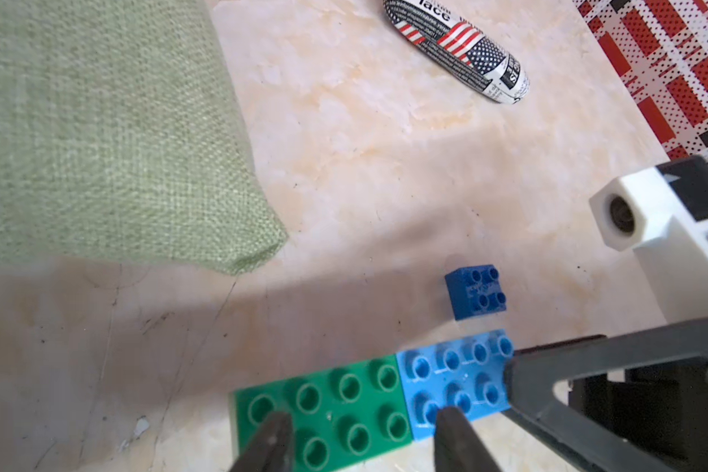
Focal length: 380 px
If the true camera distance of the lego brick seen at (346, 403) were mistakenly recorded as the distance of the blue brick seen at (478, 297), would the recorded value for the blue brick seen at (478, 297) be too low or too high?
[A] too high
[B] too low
B
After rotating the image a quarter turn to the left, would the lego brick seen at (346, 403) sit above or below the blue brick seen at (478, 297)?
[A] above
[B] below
B
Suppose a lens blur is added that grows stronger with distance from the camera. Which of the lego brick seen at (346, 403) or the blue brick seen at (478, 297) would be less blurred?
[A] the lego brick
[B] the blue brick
A
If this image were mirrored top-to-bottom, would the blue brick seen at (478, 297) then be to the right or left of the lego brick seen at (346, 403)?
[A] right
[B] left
A
